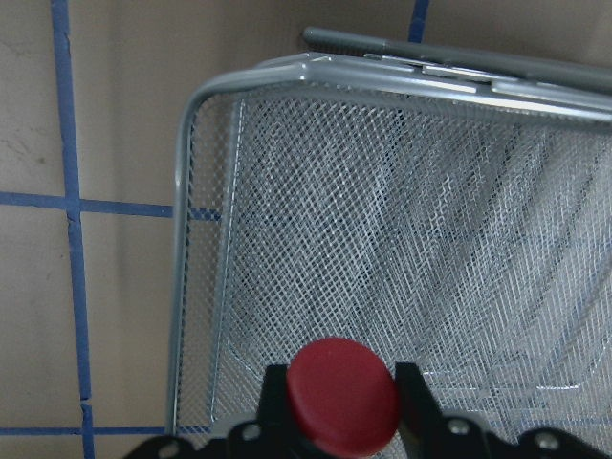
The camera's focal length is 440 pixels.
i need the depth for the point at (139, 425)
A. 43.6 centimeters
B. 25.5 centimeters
A
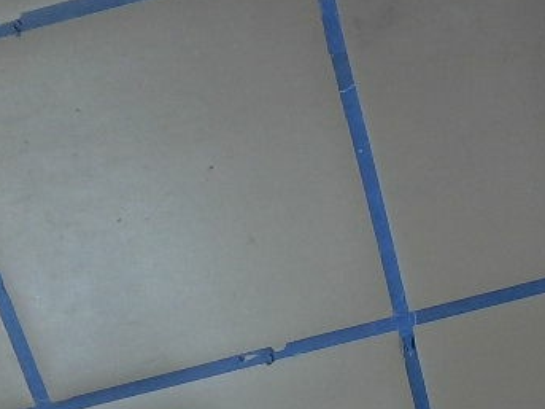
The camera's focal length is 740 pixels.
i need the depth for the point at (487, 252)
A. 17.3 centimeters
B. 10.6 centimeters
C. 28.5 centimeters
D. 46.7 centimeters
D
